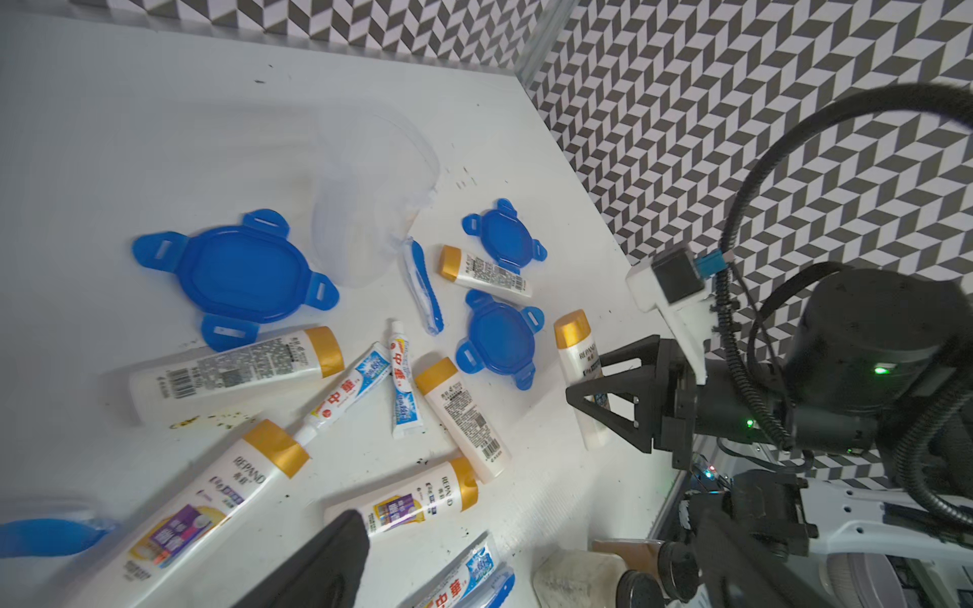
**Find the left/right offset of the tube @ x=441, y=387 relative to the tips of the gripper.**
Maybe 74 millimetres left.

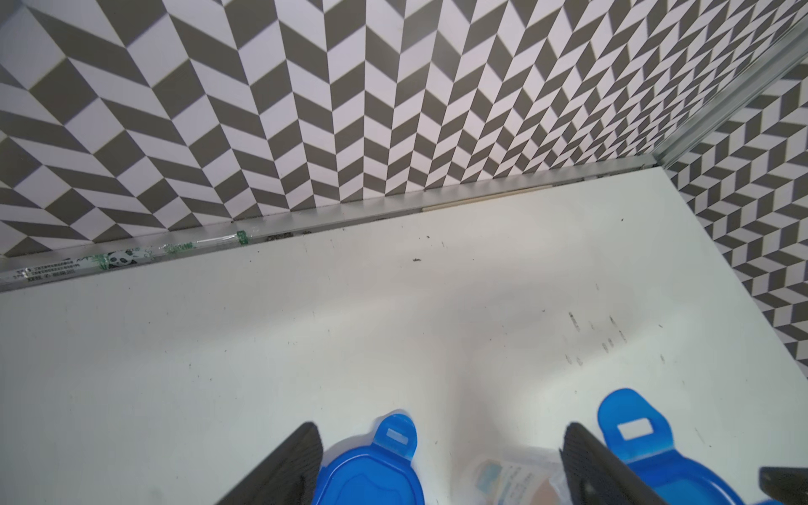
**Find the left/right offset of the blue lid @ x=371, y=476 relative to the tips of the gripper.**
Maybe 43 millimetres left.

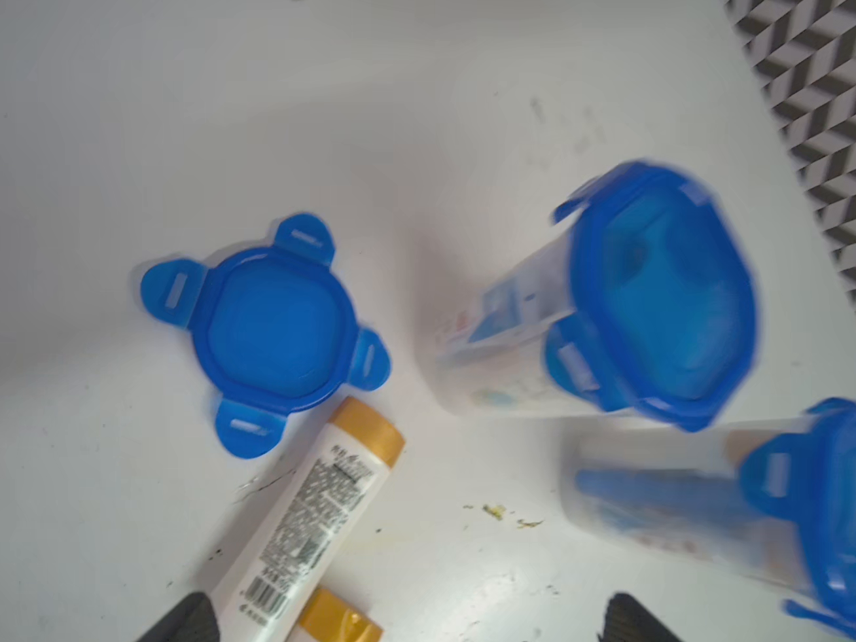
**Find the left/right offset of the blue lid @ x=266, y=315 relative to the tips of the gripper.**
Maybe 67 millimetres left.

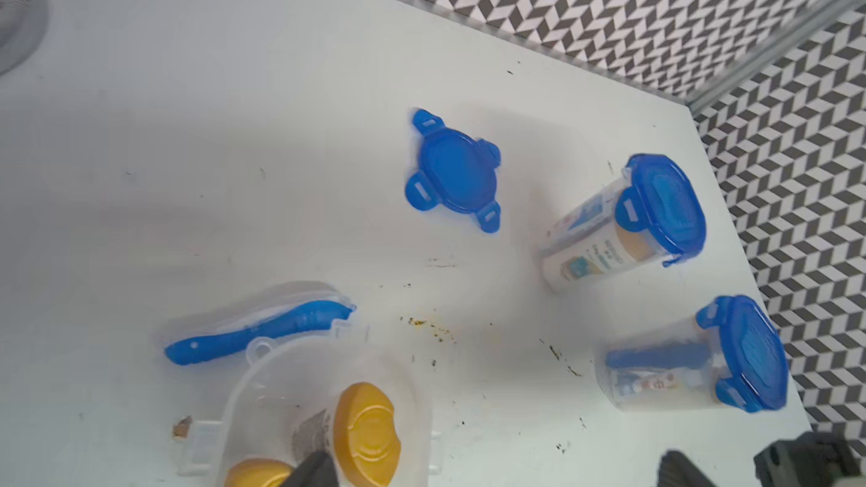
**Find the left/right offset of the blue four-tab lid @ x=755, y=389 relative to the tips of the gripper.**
Maybe 204 millimetres right.

